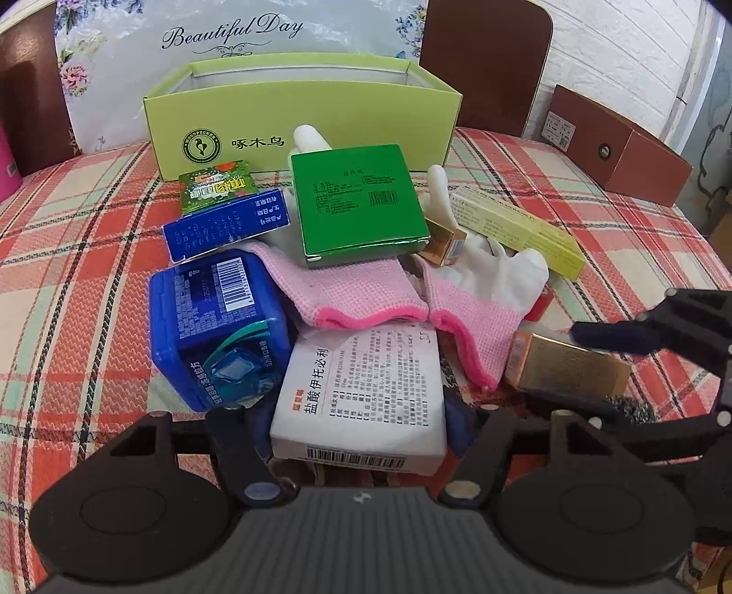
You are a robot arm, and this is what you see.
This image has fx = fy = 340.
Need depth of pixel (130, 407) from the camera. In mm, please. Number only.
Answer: 143
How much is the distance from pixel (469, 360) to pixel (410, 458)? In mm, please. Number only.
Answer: 75
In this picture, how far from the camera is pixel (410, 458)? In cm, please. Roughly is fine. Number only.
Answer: 11
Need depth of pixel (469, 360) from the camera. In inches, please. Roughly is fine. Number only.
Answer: 7
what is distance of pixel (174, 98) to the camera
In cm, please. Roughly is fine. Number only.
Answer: 20
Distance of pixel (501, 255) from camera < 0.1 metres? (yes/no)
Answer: No
